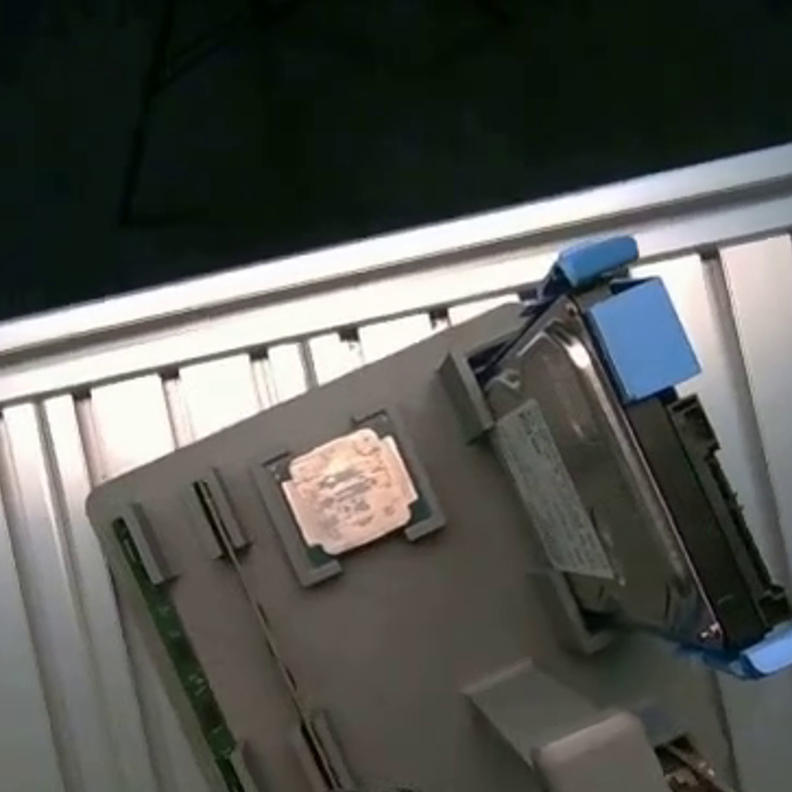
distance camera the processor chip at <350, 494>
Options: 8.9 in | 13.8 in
13.8 in

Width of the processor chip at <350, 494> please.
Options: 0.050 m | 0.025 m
0.050 m

